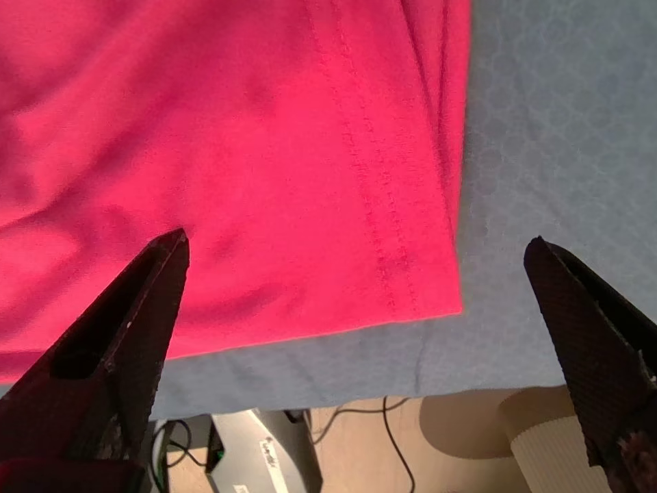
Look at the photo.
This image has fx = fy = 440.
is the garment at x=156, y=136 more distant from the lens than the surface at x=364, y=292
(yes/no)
No.
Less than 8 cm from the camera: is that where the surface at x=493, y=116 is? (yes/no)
No.
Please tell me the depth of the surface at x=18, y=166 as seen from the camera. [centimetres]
That's 11.9 cm.
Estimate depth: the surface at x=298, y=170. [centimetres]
Estimated at 13.2 cm.
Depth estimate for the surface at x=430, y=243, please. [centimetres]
Around 14.5 cm.
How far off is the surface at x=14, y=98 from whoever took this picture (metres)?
0.112 m.
